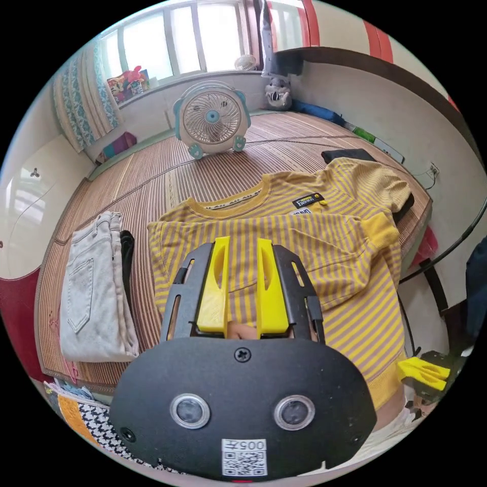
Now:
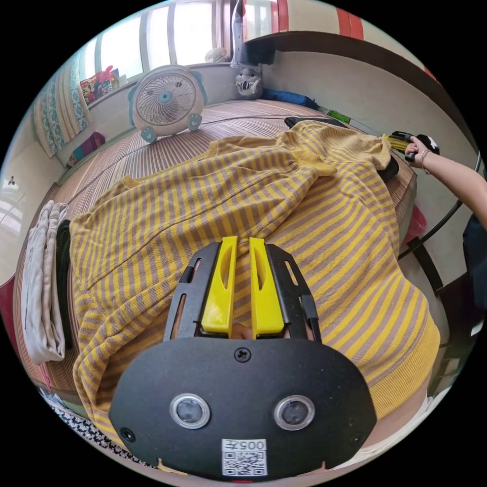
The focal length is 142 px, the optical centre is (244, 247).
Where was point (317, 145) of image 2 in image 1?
[350, 186]
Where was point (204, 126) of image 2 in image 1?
[246, 147]
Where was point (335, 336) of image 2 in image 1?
[348, 333]
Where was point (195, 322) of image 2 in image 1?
on the gripper
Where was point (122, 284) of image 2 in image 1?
hidden
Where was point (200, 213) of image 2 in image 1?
hidden
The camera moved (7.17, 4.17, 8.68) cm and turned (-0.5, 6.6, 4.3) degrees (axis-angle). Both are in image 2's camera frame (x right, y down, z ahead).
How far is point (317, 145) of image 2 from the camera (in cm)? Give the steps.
Same point in image 1: (350, 186)
Lens distortion: too large to triangulate
Depth ≈ 24.8 cm
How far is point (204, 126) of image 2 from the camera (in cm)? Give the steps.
Same point in image 1: (246, 147)
Lens distortion: too large to triangulate
Depth ≈ 41.4 cm
